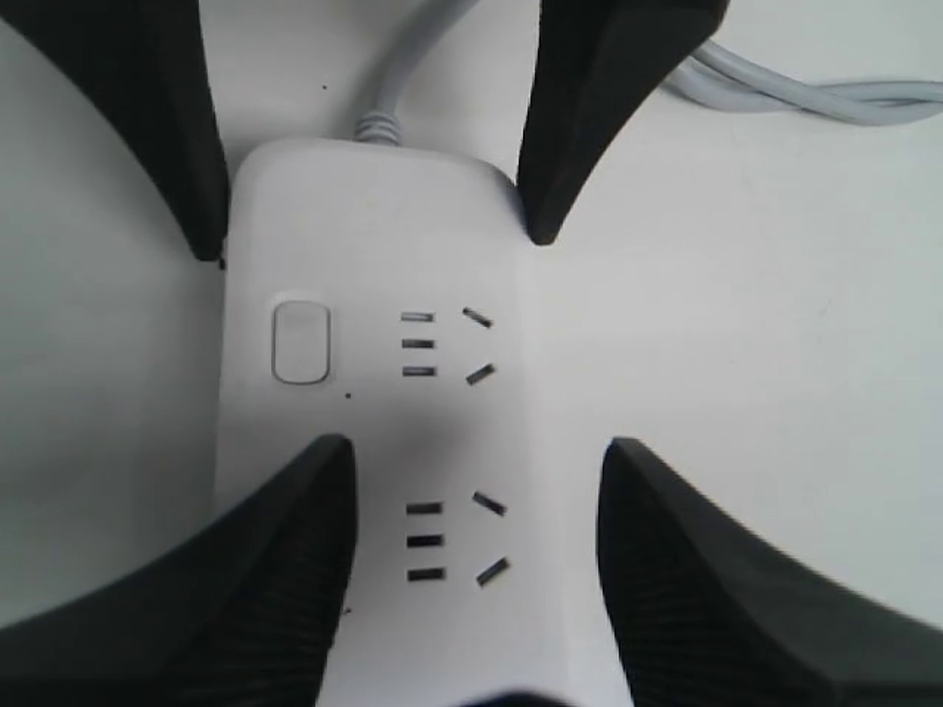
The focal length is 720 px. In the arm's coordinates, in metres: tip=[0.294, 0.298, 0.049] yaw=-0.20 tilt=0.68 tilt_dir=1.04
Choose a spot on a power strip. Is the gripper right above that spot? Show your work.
Power strip: at (374, 257)
Going straight down, the gripper lands at: (431, 528)
Error right in the picture ≈ -0.015 m
Error up in the picture ≈ 0.060 m
Picture right, in the arm's axes = (cos(yaw), sin(yaw)) = (cos(-0.20), sin(-0.20)) = (0.980, -0.199)
Picture up, in the arm's axes = (-sin(yaw), cos(yaw)) = (0.199, 0.980)
Move = error right × picture right + error up × picture up = -0.015 × (0.980, -0.199) + 0.060 × (0.199, 0.980) = (-0.003, 0.062) m
Goal = tip + move = (0.294, 0.298) + (-0.003, 0.062) = (0.291, 0.360) m
Length of the move = √((-0.003)² + 0.062²) = 0.062 m
Lined up (within 0.02 m)? 0.062 ≥ 0.02, so no
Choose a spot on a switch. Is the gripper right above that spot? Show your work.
Switch: at (302, 323)
Going straight down, the gripper lands at: (431, 528)
Error right in the picture ≈ -0.030 m
Error up in the picture ≈ 0.042 m
Picture right, in the arm's axes = (cos(yaw), sin(yaw)) = (cos(-0.20), sin(-0.20)) = (0.980, -0.199)
Picture up, in the arm's axes = (-sin(yaw), cos(yaw)) = (0.199, 0.980)
Move = error right × picture right + error up × picture up = -0.030 × (0.980, -0.199) + 0.042 × (0.199, 0.980) = (-0.021, 0.047) m
Goal = tip + move = (0.294, 0.298) + (-0.021, 0.047) = (0.273, 0.345) m
Length of the move = √((-0.021)² + 0.047²) = 0.051 m
Lined up (within 0.02 m)? 0.051 ≥ 0.02, so no
